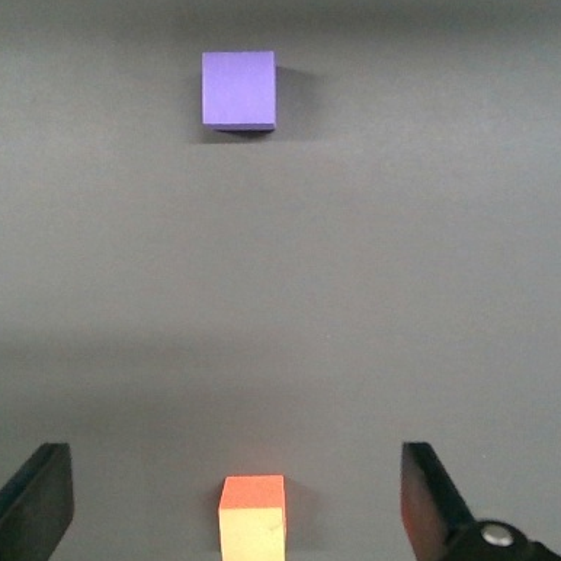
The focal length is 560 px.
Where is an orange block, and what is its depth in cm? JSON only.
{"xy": [253, 522], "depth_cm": 53.5}
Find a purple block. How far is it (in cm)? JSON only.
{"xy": [237, 90], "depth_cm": 47.6}
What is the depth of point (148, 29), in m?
0.530
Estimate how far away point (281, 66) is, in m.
0.527
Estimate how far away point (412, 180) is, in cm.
53.4
